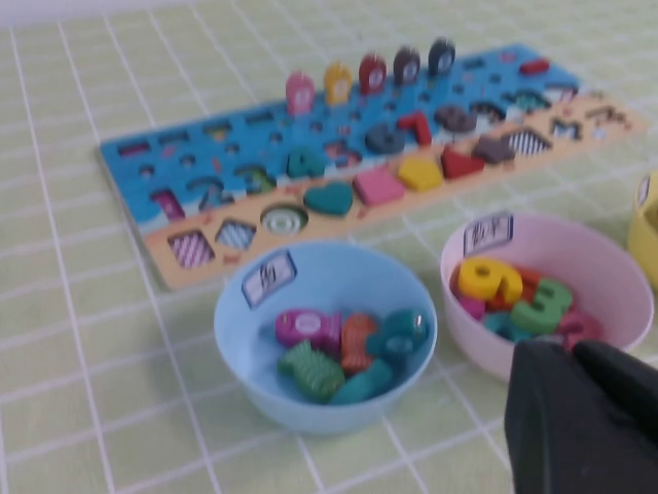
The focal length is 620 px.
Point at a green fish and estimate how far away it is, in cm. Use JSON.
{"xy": [319, 376], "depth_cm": 34.4}
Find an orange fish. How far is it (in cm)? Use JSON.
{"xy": [360, 326], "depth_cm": 37.0}
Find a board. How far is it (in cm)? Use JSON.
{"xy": [211, 198], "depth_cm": 46.5}
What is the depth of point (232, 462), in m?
0.32
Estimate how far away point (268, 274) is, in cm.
37.7
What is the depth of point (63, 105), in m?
0.55
